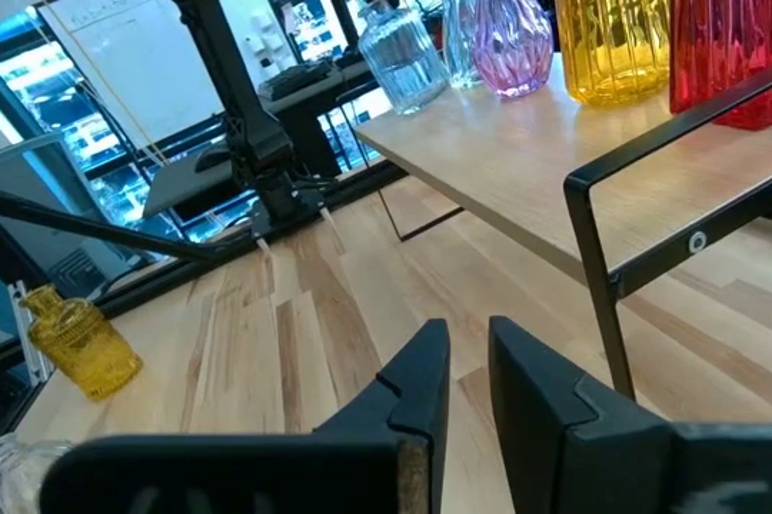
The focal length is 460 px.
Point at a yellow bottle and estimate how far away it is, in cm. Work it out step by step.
Location: (76, 337)
Edge pixels: (29, 292), (124, 383)
Apparent size = sqrt((124 - 29)^2 + (383 - 292)^2) = 132 px
Actual size ≈ 13.1 cm
Distance from the camera = focal length * actual size / apparent size = 460 * 13.1 / 132 = 45.7 cm
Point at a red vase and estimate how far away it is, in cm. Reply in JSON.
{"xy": [736, 36], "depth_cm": 18.7}
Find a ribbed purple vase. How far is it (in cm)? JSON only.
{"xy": [515, 43], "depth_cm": 34.2}
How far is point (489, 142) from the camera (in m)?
0.292
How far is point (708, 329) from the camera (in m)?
0.295
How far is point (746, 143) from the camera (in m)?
0.180
